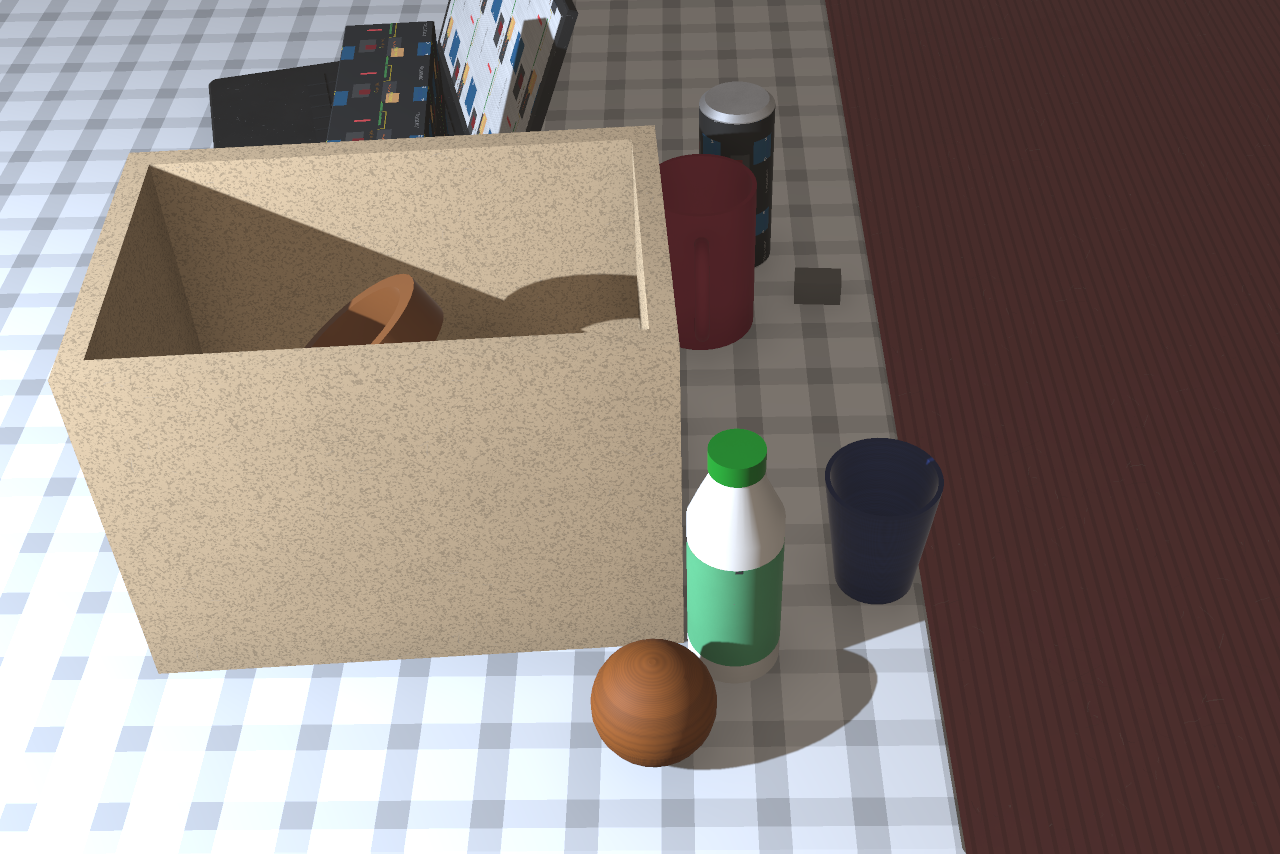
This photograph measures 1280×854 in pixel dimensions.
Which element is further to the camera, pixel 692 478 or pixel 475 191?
pixel 692 478

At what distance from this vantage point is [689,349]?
1.079 metres

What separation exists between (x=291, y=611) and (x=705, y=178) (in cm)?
42.3

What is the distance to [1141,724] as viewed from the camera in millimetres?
1581

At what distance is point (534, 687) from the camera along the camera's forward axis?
863 millimetres

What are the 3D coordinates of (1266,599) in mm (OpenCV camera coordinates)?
(691, 190, 1700)

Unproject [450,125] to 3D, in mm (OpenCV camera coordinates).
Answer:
(-158, -251, 1284)

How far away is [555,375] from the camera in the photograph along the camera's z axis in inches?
29.29

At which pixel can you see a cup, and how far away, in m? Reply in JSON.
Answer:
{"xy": [875, 541], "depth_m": 0.855}

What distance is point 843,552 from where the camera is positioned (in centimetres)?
87.9

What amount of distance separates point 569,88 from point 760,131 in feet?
1.095

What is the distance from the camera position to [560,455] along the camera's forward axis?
30.70 inches

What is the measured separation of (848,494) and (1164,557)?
0.978 meters

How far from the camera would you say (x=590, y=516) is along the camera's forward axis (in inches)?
31.90

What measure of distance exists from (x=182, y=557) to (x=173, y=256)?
19.5 centimetres

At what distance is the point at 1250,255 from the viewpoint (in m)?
2.167

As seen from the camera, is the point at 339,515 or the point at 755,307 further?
the point at 755,307

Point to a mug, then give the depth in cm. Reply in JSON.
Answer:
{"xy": [710, 247], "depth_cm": 101.9}

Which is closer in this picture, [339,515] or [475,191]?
[339,515]
